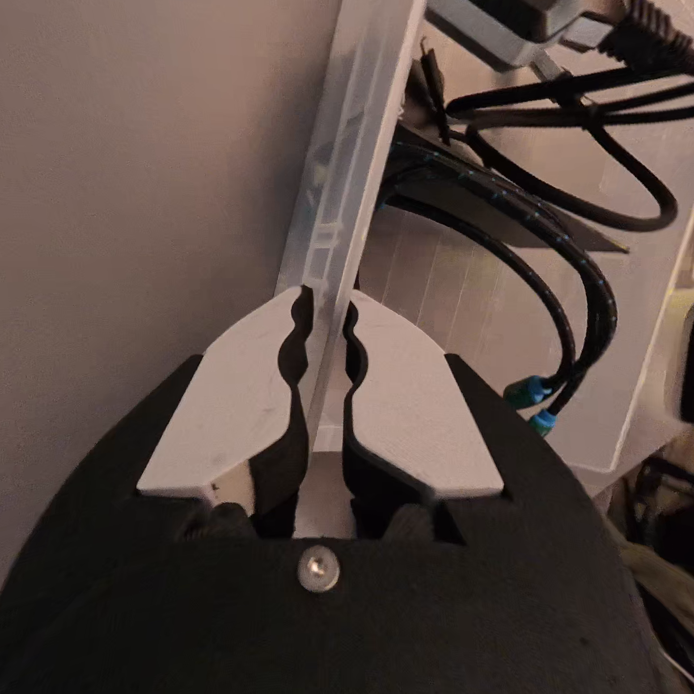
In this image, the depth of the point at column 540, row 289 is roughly 17.9 cm.
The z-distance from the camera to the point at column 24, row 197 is 14.1 cm.
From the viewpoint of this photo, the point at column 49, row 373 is 16.3 cm away.
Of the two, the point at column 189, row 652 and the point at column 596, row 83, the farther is the point at column 596, row 83.
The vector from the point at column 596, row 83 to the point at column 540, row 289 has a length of 8.5 cm.
